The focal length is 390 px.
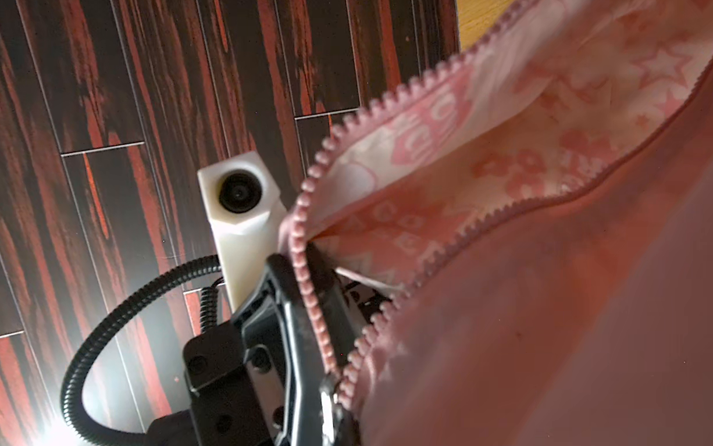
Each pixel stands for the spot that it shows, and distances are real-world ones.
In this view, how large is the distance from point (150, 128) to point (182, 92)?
7.0 centimetres

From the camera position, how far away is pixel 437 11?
65.5 cm

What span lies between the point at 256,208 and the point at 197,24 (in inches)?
19.63

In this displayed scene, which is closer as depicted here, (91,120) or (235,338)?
(235,338)

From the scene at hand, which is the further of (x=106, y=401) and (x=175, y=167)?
(x=106, y=401)

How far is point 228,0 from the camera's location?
22.57 inches

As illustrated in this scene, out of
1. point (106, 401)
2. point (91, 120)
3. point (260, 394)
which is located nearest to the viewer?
point (260, 394)

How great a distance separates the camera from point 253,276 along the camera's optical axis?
0.191 meters

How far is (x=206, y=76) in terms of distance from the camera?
58.5cm

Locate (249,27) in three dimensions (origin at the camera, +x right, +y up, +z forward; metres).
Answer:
(-0.163, 0.279, 0.587)

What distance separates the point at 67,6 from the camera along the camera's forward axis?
52.8cm

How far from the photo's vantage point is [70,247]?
58.4cm

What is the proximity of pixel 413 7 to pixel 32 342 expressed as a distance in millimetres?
778

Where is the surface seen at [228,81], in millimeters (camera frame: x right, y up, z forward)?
(-197, 204, 593)

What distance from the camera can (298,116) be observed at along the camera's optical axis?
2.067 ft

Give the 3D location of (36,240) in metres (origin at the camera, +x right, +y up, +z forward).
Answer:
(-0.467, -0.024, 0.571)

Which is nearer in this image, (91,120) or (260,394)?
(260,394)

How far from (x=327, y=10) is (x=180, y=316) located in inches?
20.43

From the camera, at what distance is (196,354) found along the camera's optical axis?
0.536ft

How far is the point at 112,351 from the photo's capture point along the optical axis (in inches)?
24.60

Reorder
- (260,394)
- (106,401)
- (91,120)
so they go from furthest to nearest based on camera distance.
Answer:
(106,401), (91,120), (260,394)

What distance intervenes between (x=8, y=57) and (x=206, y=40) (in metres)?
0.256

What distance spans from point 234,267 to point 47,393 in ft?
2.100
